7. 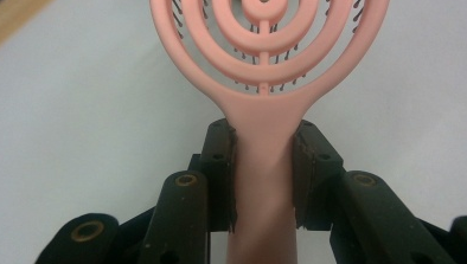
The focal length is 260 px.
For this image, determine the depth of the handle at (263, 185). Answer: Around 91 mm.
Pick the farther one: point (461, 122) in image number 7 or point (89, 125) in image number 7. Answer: Point (89, 125) in image number 7 sits farther back.
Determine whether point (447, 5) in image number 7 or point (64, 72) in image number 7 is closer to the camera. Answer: That's point (447, 5) in image number 7.
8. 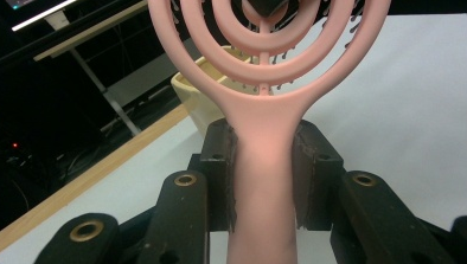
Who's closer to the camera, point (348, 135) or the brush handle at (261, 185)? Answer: Should be the brush handle at (261, 185).
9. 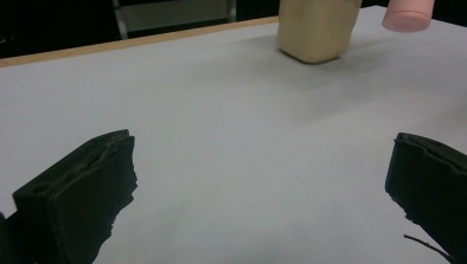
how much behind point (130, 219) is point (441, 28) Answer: Roughly 321 mm.
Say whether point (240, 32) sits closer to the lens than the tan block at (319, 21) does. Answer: No.
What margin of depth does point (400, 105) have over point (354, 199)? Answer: Estimated 95 mm.
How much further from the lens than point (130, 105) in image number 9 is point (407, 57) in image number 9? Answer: by 110 mm
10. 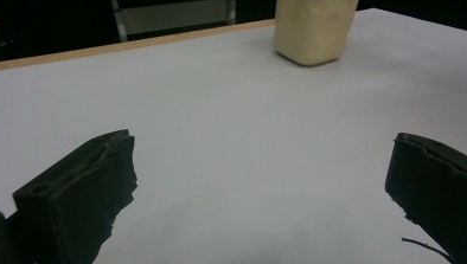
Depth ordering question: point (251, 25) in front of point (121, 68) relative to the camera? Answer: No.
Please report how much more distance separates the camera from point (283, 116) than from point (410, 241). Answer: About 102 mm further away.
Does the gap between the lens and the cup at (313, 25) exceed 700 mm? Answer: No.
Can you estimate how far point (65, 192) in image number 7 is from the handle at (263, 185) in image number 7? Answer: About 174 mm, straight-line.
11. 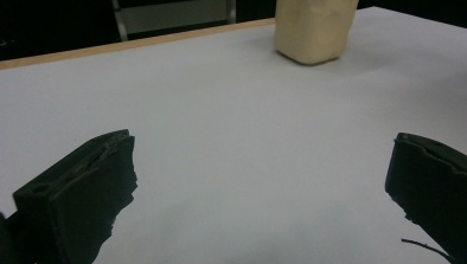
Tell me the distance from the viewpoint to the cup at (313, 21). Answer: The cup at (313, 21) sits about 307 mm away.
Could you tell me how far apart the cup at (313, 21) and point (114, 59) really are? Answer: 271 mm
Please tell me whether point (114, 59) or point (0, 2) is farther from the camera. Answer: Point (0, 2), I'd say.
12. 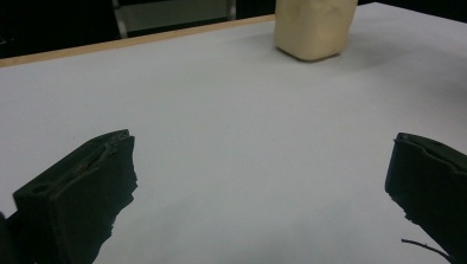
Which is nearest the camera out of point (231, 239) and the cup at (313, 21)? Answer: Looks like point (231, 239).
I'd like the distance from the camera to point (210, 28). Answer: It's about 511 mm away.
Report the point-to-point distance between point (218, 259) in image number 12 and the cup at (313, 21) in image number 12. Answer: The distance is about 282 mm.
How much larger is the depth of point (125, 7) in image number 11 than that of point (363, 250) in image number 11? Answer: 1366 mm, approximately.
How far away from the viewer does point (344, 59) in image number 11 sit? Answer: Somewhere near 367 mm.
